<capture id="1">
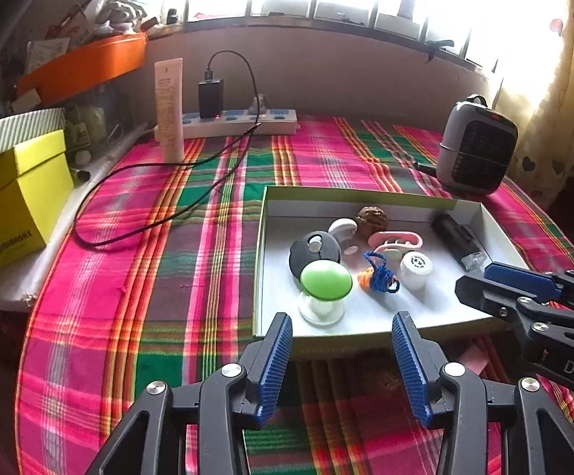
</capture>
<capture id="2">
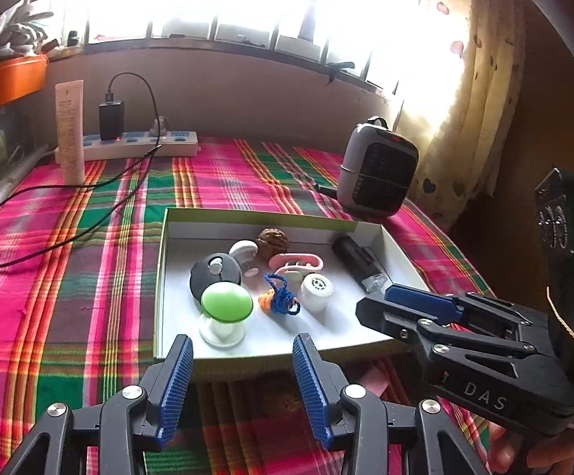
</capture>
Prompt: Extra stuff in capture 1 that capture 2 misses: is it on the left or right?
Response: left

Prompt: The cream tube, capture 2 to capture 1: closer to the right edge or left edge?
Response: right edge

